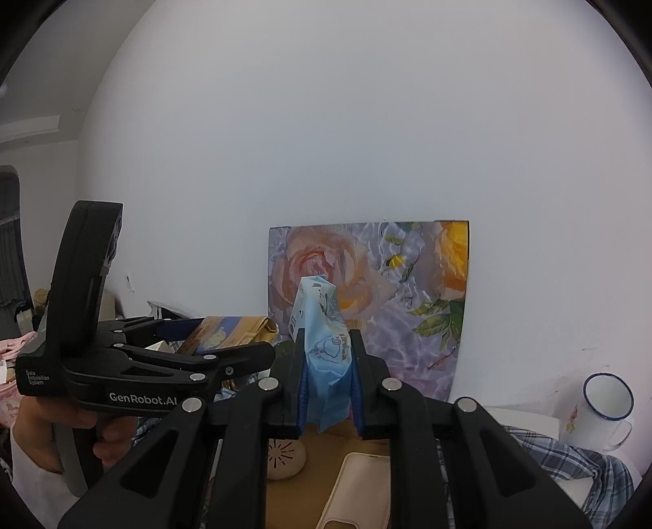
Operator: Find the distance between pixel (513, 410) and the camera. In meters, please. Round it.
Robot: 0.28
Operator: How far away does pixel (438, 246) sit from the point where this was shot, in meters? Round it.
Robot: 0.26
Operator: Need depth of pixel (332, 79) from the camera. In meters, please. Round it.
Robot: 0.30
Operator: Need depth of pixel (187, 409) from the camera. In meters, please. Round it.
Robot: 0.06
